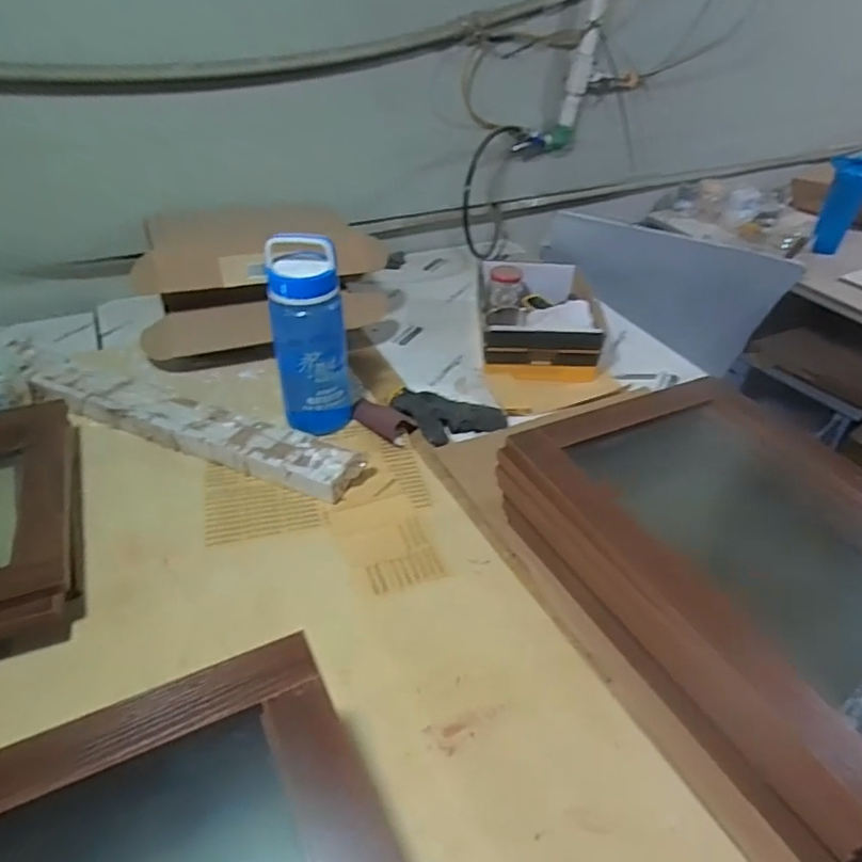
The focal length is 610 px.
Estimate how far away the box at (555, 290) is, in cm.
117.8
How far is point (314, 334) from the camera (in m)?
0.822
